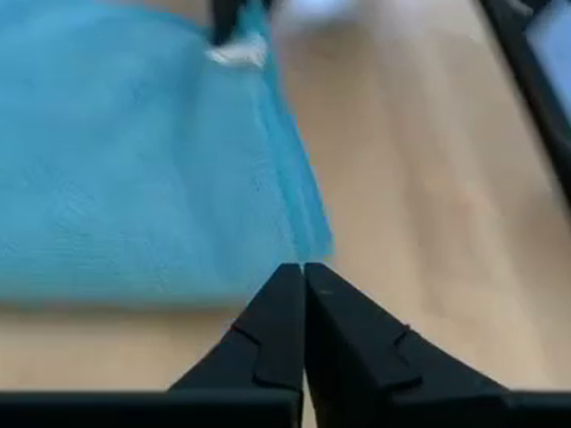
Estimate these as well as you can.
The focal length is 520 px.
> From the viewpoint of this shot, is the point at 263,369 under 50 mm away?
no
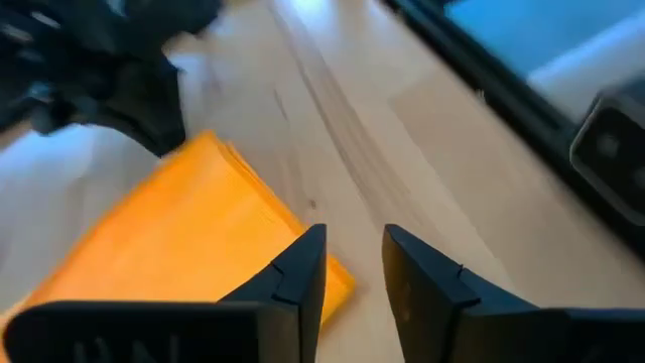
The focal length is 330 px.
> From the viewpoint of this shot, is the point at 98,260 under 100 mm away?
no
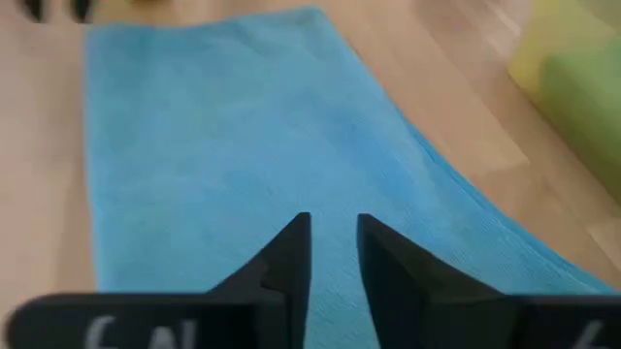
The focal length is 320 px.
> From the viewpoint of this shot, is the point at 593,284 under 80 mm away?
no
